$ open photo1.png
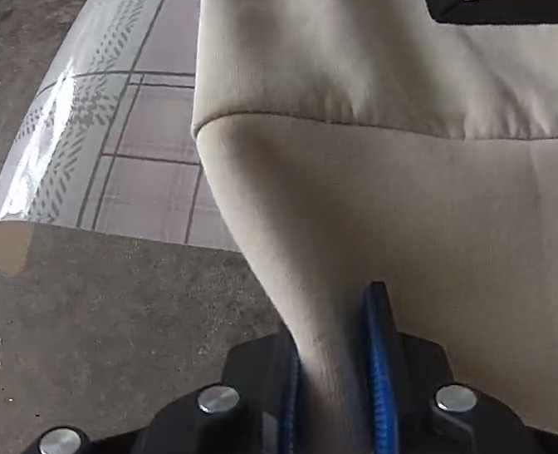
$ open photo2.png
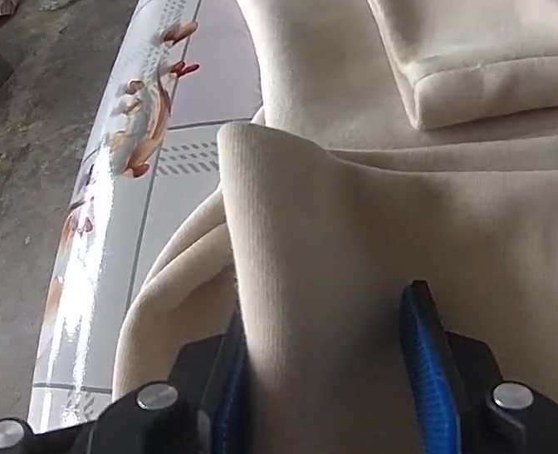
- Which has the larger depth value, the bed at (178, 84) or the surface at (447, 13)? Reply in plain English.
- The bed at (178, 84) sits farther back.
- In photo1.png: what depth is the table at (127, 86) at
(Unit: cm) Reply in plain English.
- Roughly 16.8 centimetres from the viewpoint.
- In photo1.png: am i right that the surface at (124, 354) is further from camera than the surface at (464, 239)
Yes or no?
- Yes.
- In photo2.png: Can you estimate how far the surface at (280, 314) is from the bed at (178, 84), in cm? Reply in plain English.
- Around 13.1 centimetres.
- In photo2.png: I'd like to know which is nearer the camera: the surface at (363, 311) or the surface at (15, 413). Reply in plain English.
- The surface at (363, 311), by the look of it.
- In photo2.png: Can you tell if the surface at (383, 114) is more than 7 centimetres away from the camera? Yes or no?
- Yes.
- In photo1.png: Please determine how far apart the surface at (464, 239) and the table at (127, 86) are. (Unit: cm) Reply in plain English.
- Just about 12.1 centimetres.
